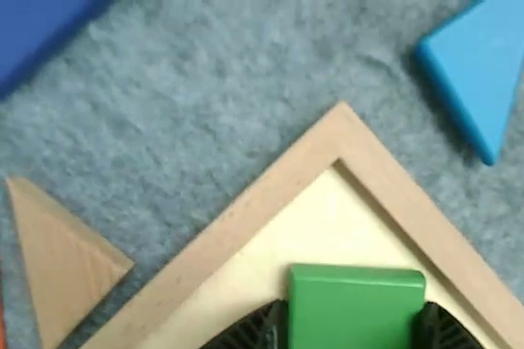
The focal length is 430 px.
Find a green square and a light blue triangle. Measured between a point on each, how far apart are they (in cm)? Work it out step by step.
Green square: at (357, 291), depth ≈ 11.1 cm
Light blue triangle: at (483, 72), depth ≈ 9.9 cm
Gap in the image plane ≈ 5.8 cm
Depth gap = 11.1 - 9.9 = 1.2 cm
Straight-line distance = √(gap in the image plane² + depth gap²) = √(5.8² + 1.2²) = 5.9 cm
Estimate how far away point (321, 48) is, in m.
0.105
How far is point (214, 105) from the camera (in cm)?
10.8
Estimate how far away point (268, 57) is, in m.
0.105
